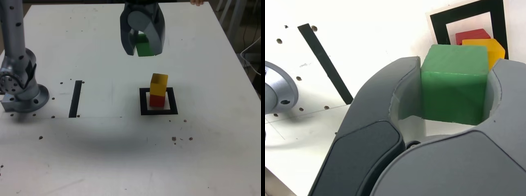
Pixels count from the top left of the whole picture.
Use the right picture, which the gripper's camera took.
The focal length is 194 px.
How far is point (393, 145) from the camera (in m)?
0.067
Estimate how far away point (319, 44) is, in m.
0.296
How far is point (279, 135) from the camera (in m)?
0.402
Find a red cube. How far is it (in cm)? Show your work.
Position in the image: (472, 35)
Edge pixels: (456, 39), (487, 33)
Apparent size = √((487 − 456)² + (39 − 33)²) = 32 px
Actual size ≈ 4.3 cm
Distance = focal length × actual size / apparent size = 194 × 4.3 / 32 = 26.1 cm
